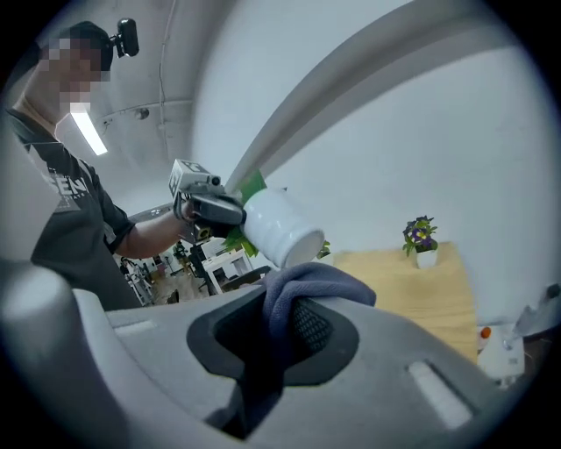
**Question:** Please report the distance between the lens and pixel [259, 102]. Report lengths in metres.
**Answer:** ~0.521 metres

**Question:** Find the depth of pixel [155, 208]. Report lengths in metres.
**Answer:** ~2.221 metres

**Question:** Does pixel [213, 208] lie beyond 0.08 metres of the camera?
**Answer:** yes

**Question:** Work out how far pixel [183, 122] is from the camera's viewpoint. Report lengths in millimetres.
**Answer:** ~1642 millimetres

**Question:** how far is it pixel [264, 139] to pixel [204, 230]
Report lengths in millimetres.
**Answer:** ~667 millimetres

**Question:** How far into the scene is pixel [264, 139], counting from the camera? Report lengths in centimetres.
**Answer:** ~68.9 centimetres

